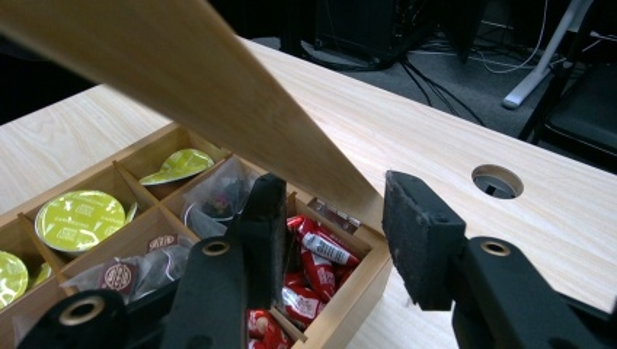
Depth to the spot at [603, 109], please. I need it in cm.
Answer:
75.0
How far apart, point to point, are the spot at [361, 153] and the spot at [496, 114]? I need it in cm.
Answer:
137.7
Find the depth of the spot at [588, 217]. I need it in cm.
Answer:
29.7
From the camera's viewpoint, is the spot at [121, 329] closer in than the spot at [496, 114]? (Y/N)
Answer:
Y
